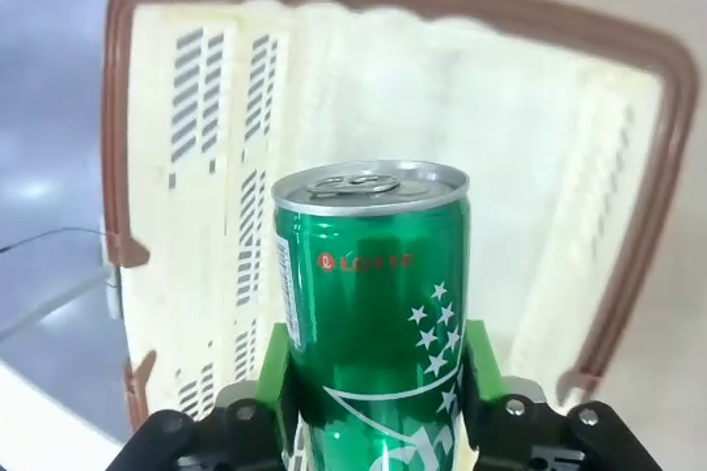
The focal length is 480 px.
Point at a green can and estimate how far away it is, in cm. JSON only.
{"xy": [371, 233], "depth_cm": 10.3}
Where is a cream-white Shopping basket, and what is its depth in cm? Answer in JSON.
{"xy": [248, 77], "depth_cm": 31.9}
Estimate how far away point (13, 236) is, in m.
1.741
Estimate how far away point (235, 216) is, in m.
0.350
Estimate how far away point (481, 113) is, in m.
0.344
